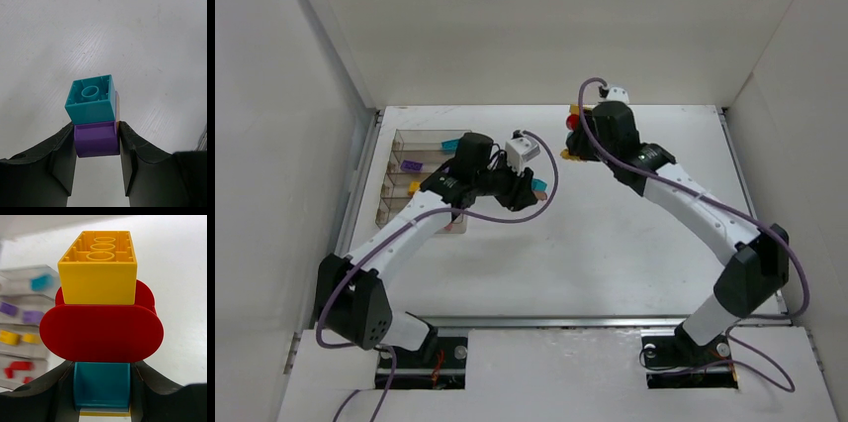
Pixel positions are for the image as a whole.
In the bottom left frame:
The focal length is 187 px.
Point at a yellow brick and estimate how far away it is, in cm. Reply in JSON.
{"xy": [98, 279], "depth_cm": 7.4}
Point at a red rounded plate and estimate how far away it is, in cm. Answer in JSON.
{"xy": [101, 333], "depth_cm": 8.6}
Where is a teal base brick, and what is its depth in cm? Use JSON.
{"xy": [102, 385], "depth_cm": 10.7}
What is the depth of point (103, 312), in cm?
8.0
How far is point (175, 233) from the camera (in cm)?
42.0
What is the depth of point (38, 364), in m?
0.491
